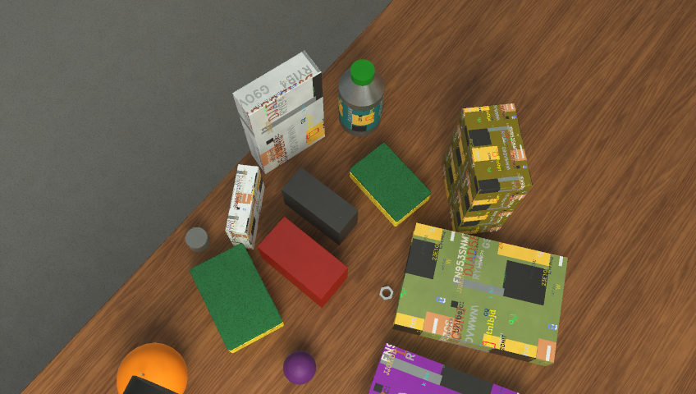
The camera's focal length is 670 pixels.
[request] what depth is the box at pixel column 282, row 111 at
[reply] approx. 78.9 centimetres
[request] does the camera sit more than 60 centimetres from the block at pixel column 303, row 262
Yes or no?
[reply] yes
[request] How far apart, point to point, are the box at pixel column 282, row 111 and the book at pixel column 482, row 295?
[reply] approx. 33.0 centimetres
[request] The cylinder at pixel column 197, row 239 — depth?
[reply] approx. 85.9 centimetres
[request] Could you tell me how far apart the block at pixel column 303, row 262 and the surface at column 558, row 295 really are?
[reply] approx. 31.6 centimetres
